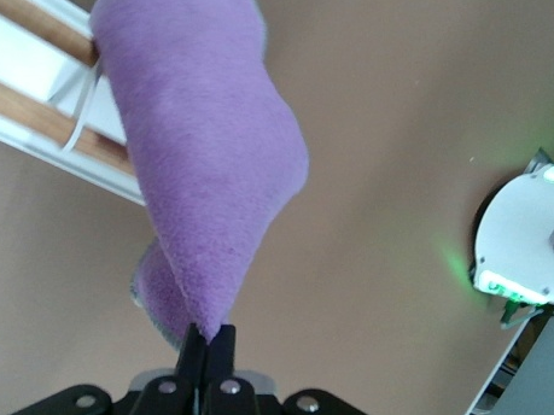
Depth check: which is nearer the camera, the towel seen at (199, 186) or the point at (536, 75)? towel seen at (199, 186)
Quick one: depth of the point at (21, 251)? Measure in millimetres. 341
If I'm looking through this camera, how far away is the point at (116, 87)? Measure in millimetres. 191
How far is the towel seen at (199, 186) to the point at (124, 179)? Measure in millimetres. 217
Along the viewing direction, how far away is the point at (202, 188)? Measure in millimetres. 162
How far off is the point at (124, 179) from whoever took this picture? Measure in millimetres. 358
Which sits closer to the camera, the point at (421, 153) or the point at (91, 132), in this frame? point at (91, 132)
